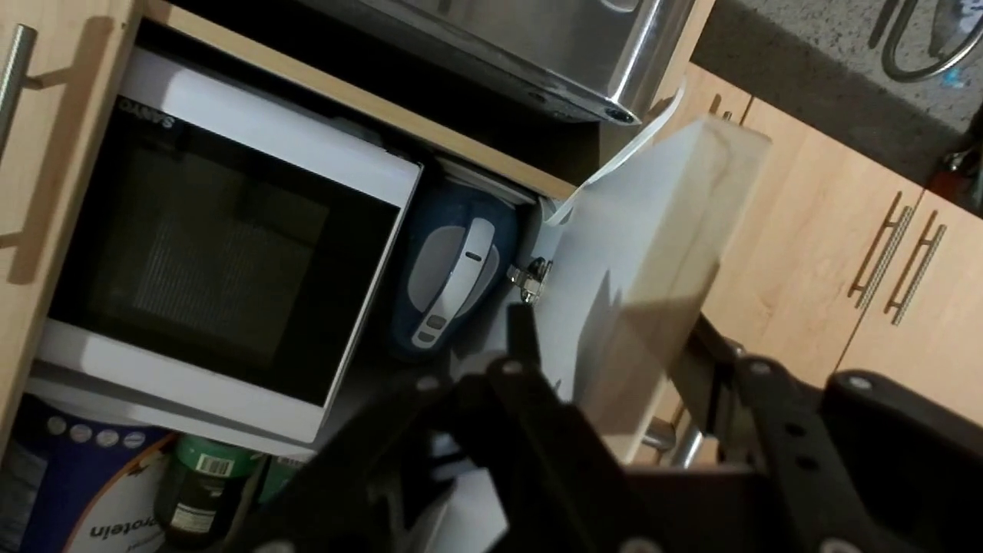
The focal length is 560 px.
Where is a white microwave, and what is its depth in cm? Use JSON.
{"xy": [231, 231], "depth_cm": 49.0}
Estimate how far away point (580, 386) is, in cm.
15.9
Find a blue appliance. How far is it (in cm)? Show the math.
Location: (457, 277)
Edges: (418, 359), (478, 189)
Size in pixels = sqrt((478 - 418)^2 + (359 - 189)^2) = 180 px
True size: about 20.9 cm
Depth = focal length * true size / size in pixels = 560 * 20.9 / 180 = 65.0 cm
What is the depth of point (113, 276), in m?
0.485
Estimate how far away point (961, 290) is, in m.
1.162
